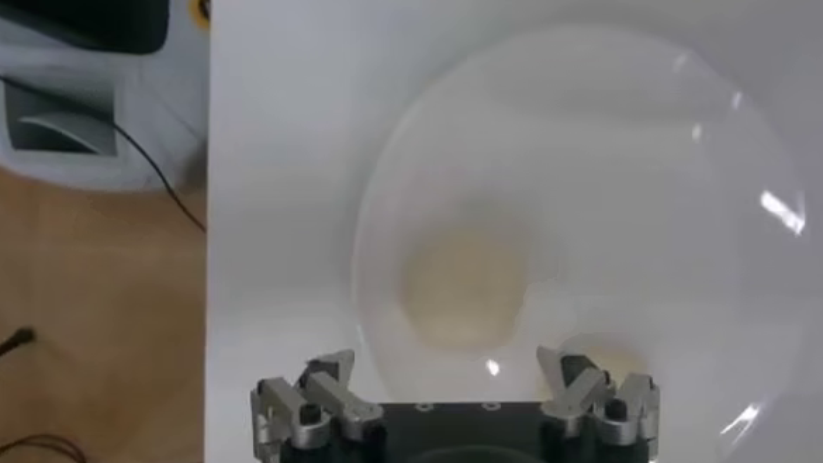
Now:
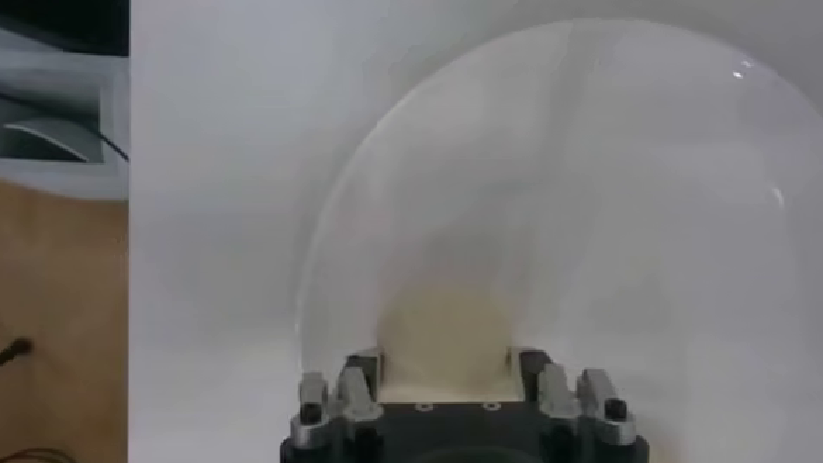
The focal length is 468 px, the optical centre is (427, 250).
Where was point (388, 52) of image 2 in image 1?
[421, 51]
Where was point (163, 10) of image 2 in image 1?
[239, 14]
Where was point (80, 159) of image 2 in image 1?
[94, 152]
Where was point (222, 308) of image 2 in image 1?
[285, 257]
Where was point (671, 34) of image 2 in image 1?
[643, 40]
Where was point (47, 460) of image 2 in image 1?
[49, 447]
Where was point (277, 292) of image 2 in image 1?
[330, 244]
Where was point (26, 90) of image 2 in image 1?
[42, 85]
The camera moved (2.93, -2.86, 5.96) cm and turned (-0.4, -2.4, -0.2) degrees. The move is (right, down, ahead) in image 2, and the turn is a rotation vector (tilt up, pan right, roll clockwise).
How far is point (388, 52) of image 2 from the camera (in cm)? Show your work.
In image 1: (421, 51)
Lens distortion: small
With the camera's turn undone = (421, 51) rotated by (0.4, 2.4, 0.2) degrees = (441, 47)
Disparity in x = 441 - 388 = 53 px
Pixels from centre = 441 - 427 = 14 px
Depth = (focal length * move right - pixels from centre * move ahead) / disparity = (468 * 2.93 - 14 * 5.96) / 53 = (1371.24 - 83.44) / 53 = 1287.8 / 53 = 24.3 cm
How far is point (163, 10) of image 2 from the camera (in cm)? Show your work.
In image 1: (239, 14)
Lens distortion: small
With the camera's turn undone = (239, 14) rotated by (0.4, 2.4, 0.2) degrees = (262, 13)
Disparity in x = 262 - 163 = 99 px
Pixels from centre = 262 - 427 = -165 px
Depth = (focal length * move right - pixels from centre * move ahead) / disparity = (468 * 2.93 - (-165) * 5.96) / 99 = (1371.24 - (-983.4)) / 99 = 2354.64 / 99 = 23.8 cm
